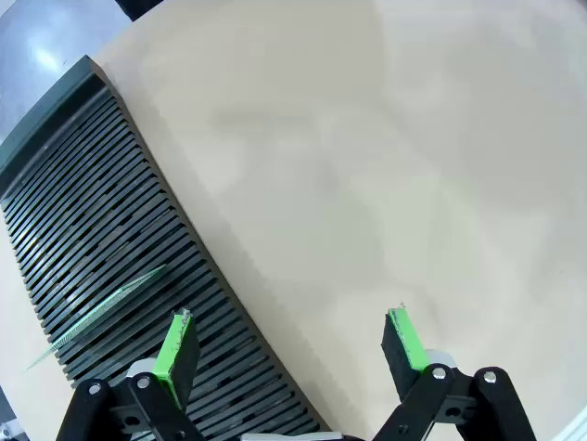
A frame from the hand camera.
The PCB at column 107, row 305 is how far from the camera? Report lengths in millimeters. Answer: 232
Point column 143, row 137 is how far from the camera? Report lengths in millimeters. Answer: 272
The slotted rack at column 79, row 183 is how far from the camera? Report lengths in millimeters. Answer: 250
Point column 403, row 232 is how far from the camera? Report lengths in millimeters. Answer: 241
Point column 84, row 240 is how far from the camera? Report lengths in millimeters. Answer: 243
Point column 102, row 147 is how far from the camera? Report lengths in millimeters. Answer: 254
